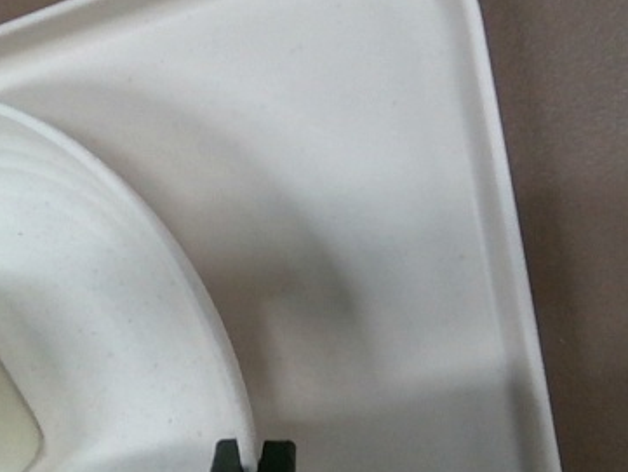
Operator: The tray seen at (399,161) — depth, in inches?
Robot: 6.2
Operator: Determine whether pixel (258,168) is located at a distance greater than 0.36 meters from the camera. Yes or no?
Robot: No
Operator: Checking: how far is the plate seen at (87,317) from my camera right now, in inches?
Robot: 6.9
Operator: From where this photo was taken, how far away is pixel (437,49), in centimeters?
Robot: 15.3
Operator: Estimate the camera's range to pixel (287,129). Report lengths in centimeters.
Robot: 16.8
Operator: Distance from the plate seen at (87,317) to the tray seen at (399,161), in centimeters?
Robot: 9.0
